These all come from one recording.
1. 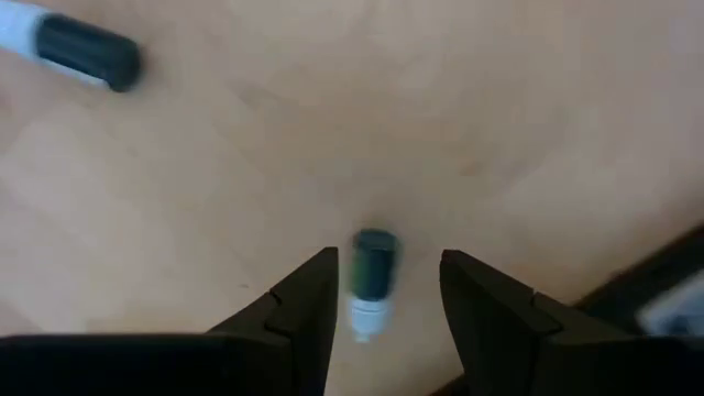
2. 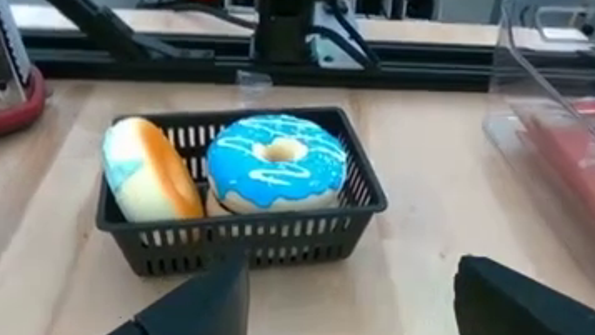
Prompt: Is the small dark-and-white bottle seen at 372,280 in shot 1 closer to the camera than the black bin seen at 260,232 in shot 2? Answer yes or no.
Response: yes

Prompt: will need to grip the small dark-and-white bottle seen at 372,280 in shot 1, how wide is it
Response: 1.8 cm

